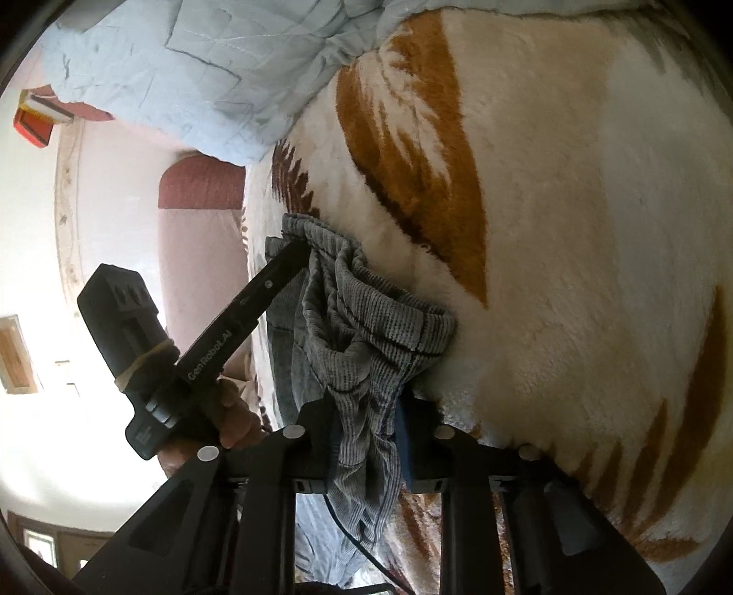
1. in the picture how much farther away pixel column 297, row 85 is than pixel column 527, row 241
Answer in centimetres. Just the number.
9.8
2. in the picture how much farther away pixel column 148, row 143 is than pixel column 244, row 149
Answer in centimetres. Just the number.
20.7
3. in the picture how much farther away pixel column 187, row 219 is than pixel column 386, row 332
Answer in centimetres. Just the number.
32.9
